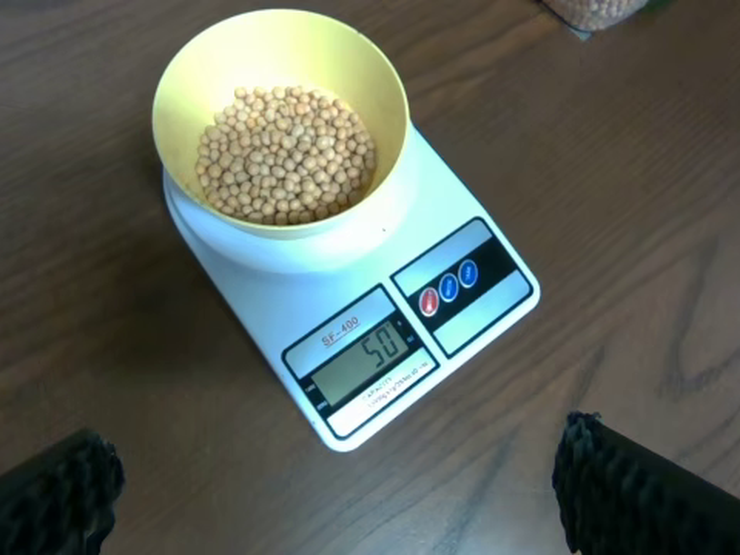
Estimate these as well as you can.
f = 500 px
Q1. How far is the bowl located at (279, 63) from where the picture was taken?
A1. 26.9 cm.

Q2. Please report the distance between the lens and the scale located at (457, 218).
A2. 29.5 cm.

Q3. How long would a straight line from the bowl located at (279, 63) to the scale located at (457, 218) be?
A3. 13.1 cm.

